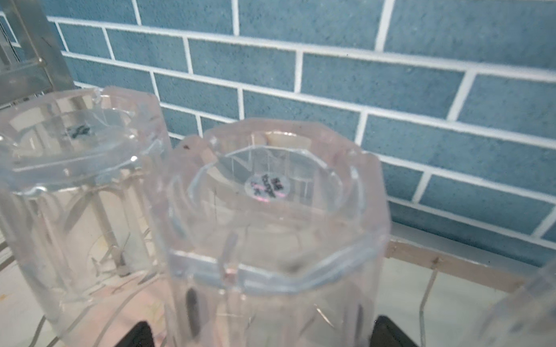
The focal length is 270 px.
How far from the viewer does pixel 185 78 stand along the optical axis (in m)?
0.303

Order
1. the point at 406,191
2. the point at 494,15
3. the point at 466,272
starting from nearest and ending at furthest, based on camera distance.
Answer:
the point at 494,15 < the point at 466,272 < the point at 406,191

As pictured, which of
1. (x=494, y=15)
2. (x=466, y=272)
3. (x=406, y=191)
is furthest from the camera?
(x=406, y=191)

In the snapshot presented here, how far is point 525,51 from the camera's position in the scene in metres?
0.184

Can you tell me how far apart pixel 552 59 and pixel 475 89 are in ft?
0.125

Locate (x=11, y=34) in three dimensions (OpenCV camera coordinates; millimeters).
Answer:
(-414, -202, 393)

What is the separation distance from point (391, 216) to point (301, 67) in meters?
0.166

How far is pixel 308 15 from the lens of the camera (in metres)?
0.220

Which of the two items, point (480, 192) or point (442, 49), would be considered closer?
point (442, 49)

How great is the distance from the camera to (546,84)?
0.188 m

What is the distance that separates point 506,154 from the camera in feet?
0.716

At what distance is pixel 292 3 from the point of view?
0.721 feet

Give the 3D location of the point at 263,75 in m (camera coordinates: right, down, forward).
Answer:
(-0.014, -0.088, 0.263)

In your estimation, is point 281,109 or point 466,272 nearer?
point 466,272

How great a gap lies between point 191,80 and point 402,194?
248mm

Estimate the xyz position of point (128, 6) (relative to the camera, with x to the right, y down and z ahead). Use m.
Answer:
(-0.162, -0.169, 0.283)

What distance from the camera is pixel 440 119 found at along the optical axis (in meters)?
0.223

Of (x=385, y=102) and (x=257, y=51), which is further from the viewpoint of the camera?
(x=257, y=51)

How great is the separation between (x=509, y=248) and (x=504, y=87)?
14.0 cm

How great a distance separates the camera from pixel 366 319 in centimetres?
18.6

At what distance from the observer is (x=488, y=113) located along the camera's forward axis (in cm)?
20.8

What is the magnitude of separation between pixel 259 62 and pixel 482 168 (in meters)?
0.205

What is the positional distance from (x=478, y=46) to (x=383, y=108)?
6.8 centimetres
